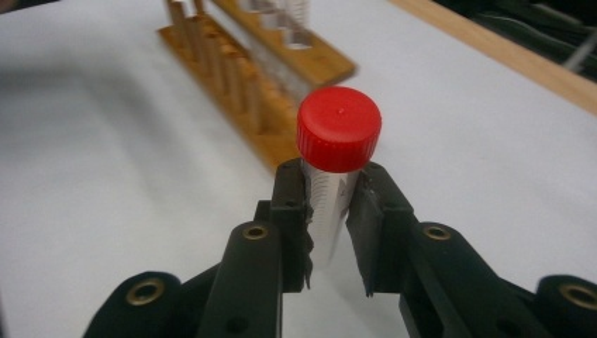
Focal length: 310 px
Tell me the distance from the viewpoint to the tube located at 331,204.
3.4 in from the camera.
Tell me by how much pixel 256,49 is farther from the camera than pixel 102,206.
Roughly 1.6 in farther from the camera.
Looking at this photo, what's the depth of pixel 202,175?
I'd say 9.9 in.
